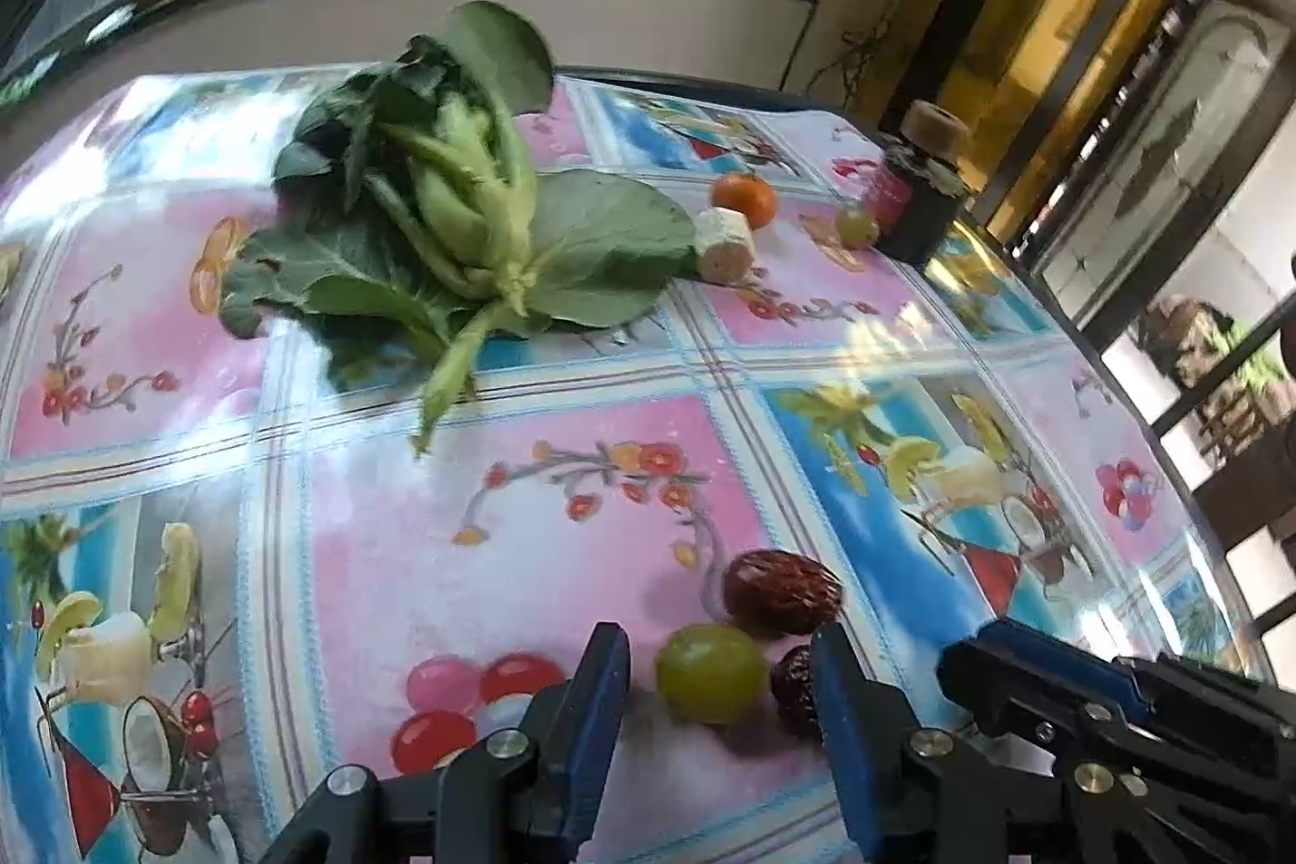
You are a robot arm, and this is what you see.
In this gripper camera view, is the green grape too wide to fit between fingers that open to 0.036m? -> no
When the leafy green vegetable is moved to the large red date at (783, 592), does it go right or left in the photo? -> right
Would a person carrying the green grape over to the leafy green vegetable have to move it toward the right or the left side of the photo? -> left
Does moving the orange at (745, 199) to where the large red date at (783, 592) is mean moving it farther from the camera or closer to the camera? -> closer
Horizontally, relative to the small dark date at (796, 684), is the leafy green vegetable left or right in the picture? -> left
Should the green grape go down or up in the frame in order to reach the orange at (745, 199)? -> up
